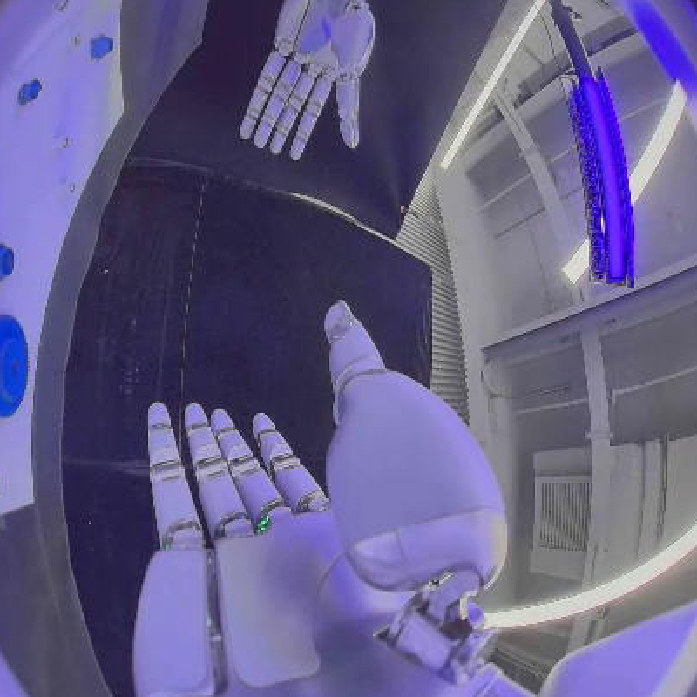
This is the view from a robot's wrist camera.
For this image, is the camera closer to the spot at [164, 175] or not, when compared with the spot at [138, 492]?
No.

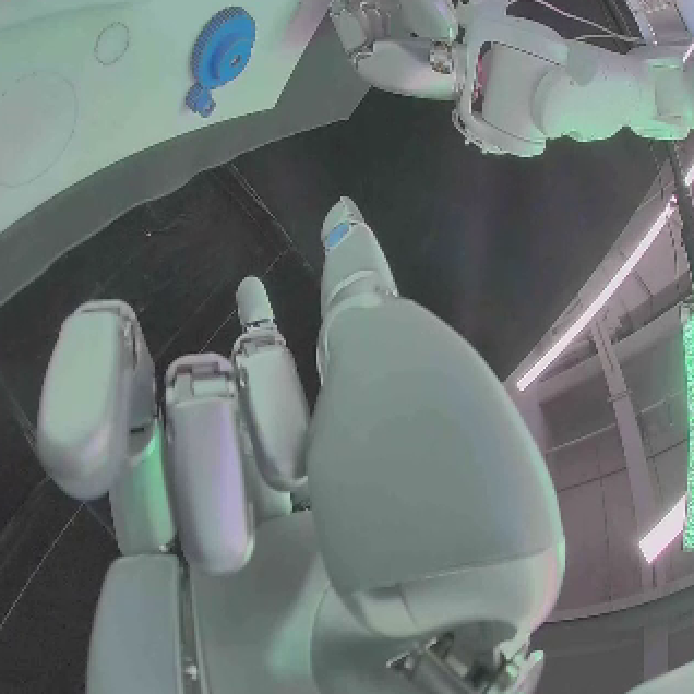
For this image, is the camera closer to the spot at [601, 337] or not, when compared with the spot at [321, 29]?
No.

